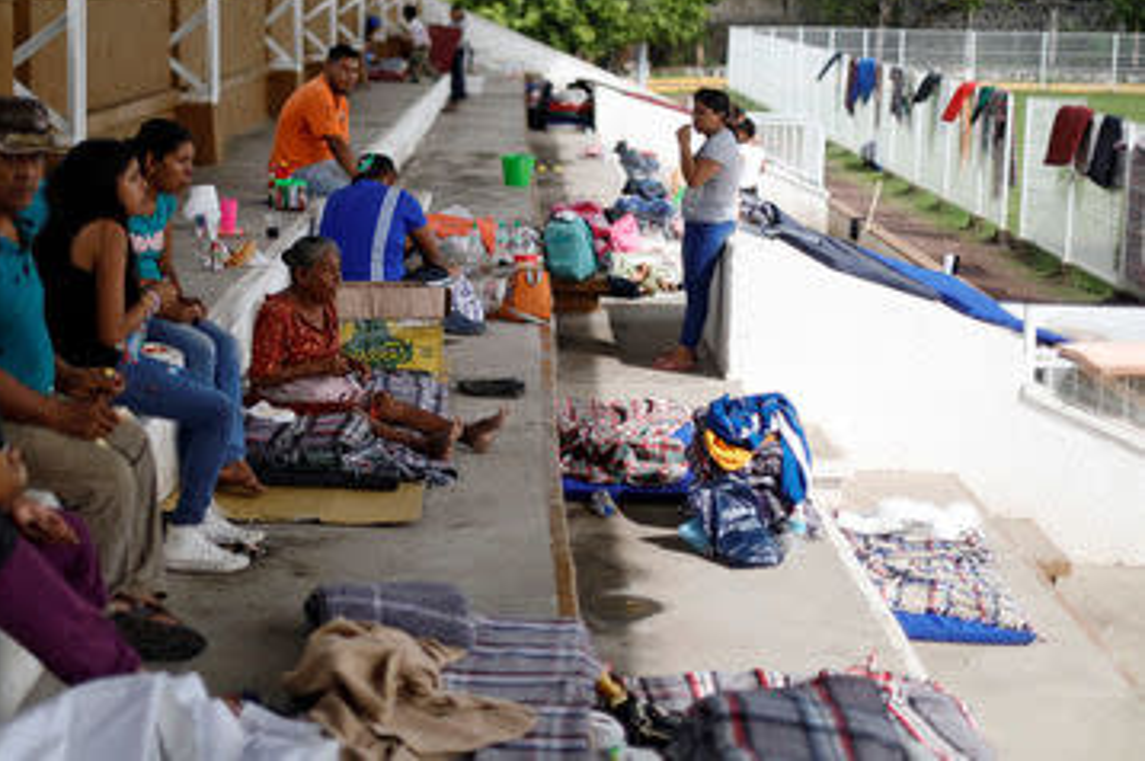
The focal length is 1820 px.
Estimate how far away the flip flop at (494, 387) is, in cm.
808.6
